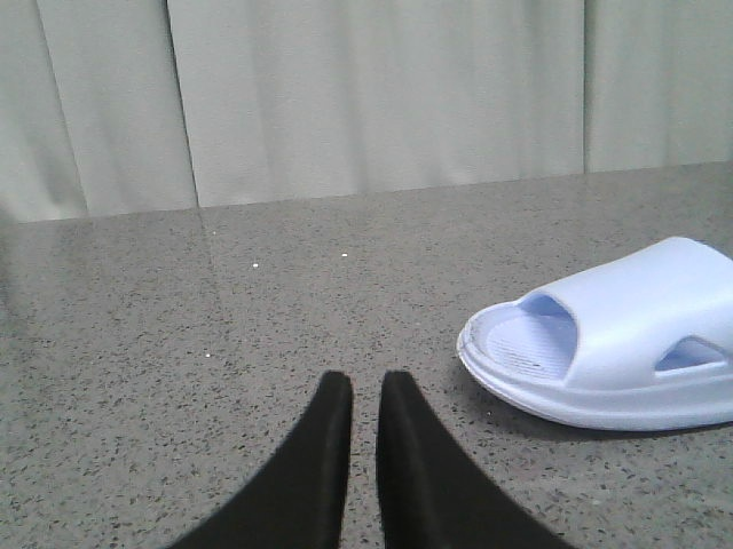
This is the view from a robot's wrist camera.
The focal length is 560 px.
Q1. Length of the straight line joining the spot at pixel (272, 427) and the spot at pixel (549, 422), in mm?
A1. 127 millimeters

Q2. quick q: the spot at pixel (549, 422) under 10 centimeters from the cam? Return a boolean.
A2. false

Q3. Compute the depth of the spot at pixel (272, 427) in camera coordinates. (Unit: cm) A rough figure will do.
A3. 27 centimeters

